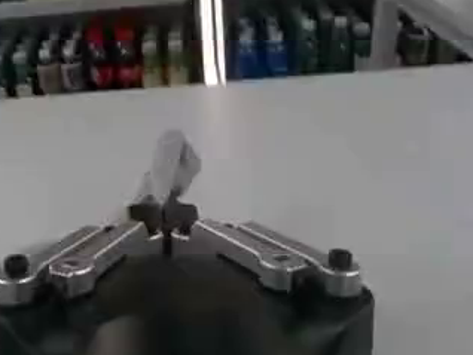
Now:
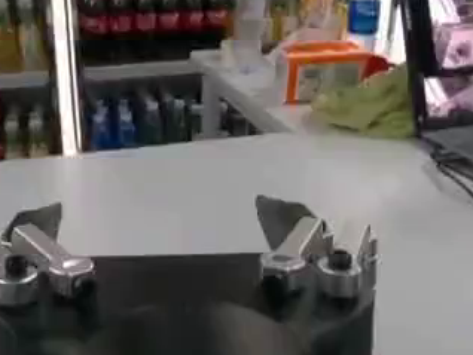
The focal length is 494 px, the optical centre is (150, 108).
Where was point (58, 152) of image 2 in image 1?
[199, 78]
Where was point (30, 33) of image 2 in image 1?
out of view
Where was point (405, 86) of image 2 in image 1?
out of view
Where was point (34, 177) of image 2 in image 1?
[183, 111]
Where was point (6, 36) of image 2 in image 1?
out of view
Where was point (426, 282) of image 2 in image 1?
out of view
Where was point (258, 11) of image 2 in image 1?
out of view
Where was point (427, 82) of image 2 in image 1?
out of view
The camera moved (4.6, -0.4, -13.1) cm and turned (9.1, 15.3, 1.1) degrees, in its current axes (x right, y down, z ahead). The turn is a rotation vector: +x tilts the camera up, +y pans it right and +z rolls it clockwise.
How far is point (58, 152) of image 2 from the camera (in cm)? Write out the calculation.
Same point in image 1: (199, 78)
Lens distortion: small
Without the rotation = (199, 78) rotated by (-9.1, -15.3, -1.1) degrees = (66, 158)
Disparity in x = 66 − 58 = 8 px, too small to triangulate
Depth by eye ≈ 138.1 cm
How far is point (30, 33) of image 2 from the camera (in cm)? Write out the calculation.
Same point in image 1: out of view, so can't triangulate
Depth by eye ≈ 134.9 cm
